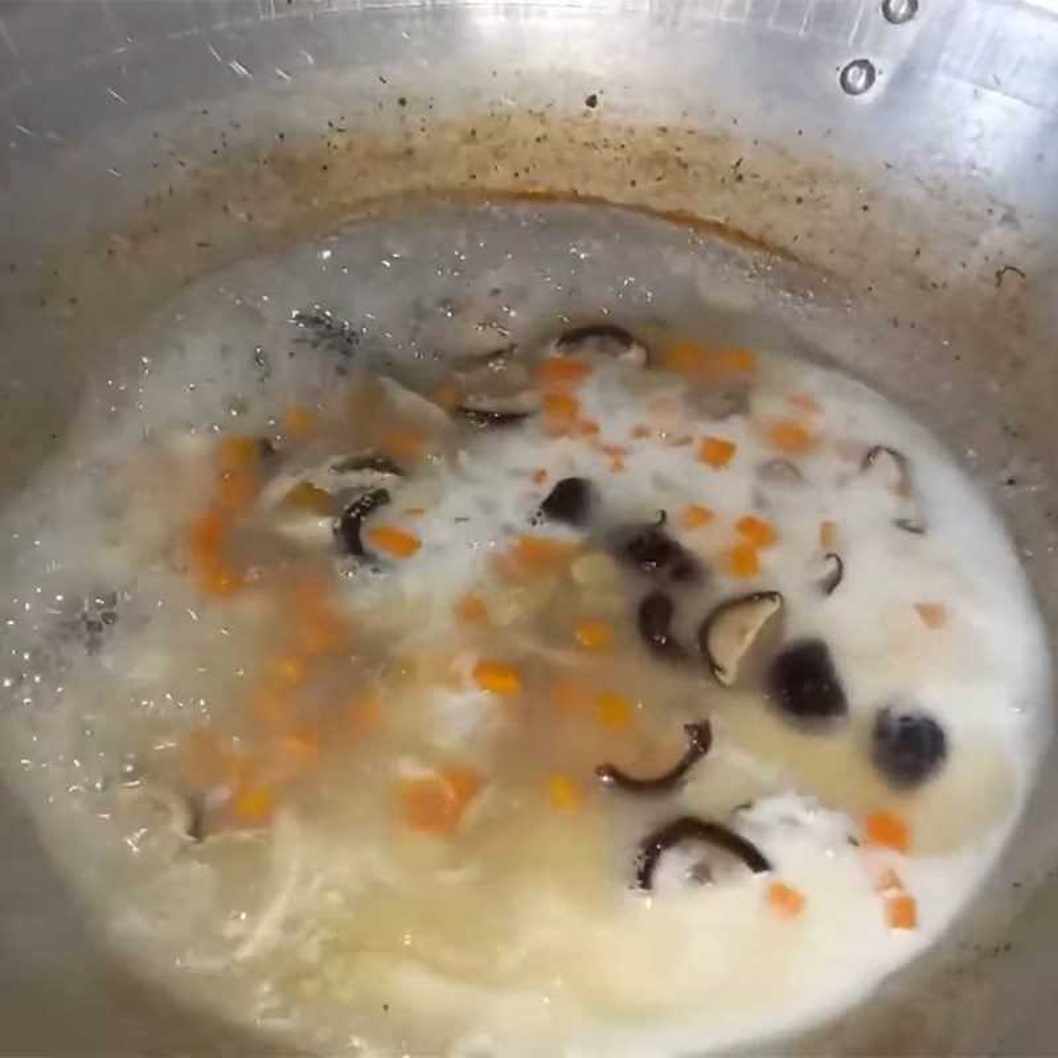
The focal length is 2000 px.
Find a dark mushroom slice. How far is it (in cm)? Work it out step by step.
Position in the image: (693, 835)
Endpoints: (639, 849), (755, 845)
Span in pixels = √((755 − 639)² + (849 − 845)²) = 116 px
Physical span ≈ 3.7 cm
Depth = focal length × physical span / span in pixels = 2000 × 3.7 / 116 = 63.8 cm
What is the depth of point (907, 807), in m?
0.648
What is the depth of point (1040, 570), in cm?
70.2
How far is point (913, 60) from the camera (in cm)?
74.6
